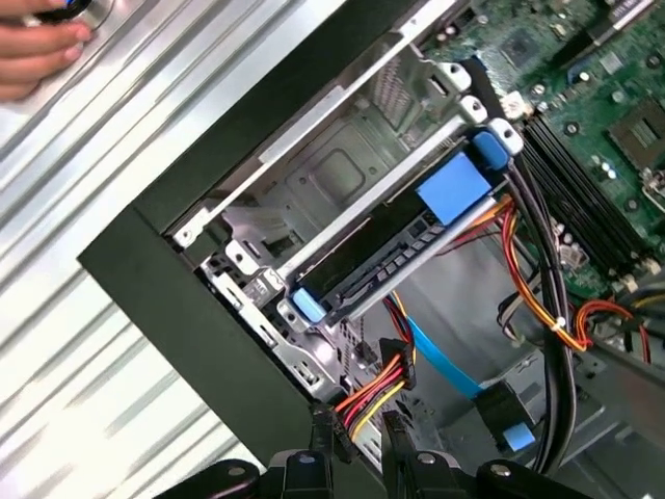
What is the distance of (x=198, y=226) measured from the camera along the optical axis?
0.18 m

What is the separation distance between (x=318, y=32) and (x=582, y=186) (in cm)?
24.8

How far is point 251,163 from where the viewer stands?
0.566 feet

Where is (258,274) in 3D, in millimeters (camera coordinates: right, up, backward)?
(-34, -10, -188)

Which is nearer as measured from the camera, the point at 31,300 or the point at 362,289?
the point at 362,289

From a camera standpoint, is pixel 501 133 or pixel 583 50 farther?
pixel 583 50

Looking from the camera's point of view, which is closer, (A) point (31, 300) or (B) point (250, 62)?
(B) point (250, 62)

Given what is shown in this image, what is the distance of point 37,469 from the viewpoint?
37.9 cm

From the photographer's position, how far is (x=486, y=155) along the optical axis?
17.5 centimetres

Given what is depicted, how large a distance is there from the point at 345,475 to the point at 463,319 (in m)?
0.20

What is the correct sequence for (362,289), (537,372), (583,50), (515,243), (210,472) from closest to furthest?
1. (210,472)
2. (362,289)
3. (583,50)
4. (537,372)
5. (515,243)

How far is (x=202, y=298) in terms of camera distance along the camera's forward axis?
0.574 feet

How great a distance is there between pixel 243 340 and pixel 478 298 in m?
0.23

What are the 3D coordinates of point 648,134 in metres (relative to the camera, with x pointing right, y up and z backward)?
(0.238, 0.090, -0.305)

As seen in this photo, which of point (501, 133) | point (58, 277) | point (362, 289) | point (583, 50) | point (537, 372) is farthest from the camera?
point (58, 277)

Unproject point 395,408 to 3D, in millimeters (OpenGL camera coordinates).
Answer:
(44, -108, -288)

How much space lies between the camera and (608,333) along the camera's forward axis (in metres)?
0.32

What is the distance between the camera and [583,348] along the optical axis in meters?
0.25

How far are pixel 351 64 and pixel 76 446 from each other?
16.20 inches

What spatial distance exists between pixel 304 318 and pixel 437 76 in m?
0.12

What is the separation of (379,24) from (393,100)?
0.11 metres

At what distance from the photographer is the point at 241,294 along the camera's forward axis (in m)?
0.18

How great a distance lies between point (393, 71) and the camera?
0.727 ft
